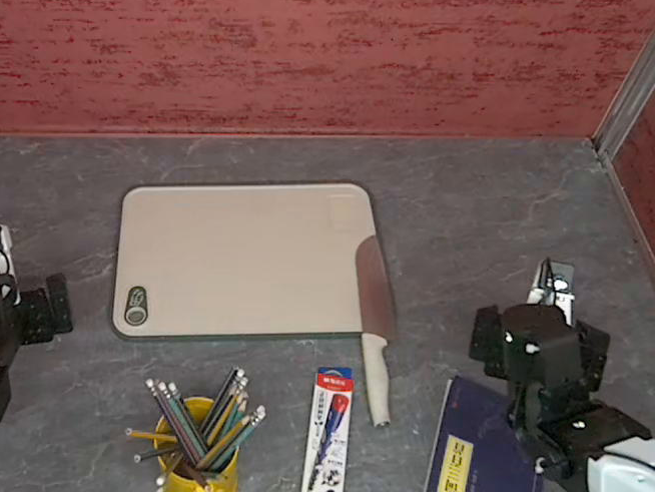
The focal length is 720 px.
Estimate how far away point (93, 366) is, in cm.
97.0
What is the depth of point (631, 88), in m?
1.164
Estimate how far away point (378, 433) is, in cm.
90.8
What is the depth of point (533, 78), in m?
1.173
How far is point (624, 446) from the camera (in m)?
0.601
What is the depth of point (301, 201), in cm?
115.2
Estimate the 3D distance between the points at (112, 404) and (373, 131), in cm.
64.9
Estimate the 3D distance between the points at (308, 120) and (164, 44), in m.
0.288
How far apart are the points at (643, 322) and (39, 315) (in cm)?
82.4
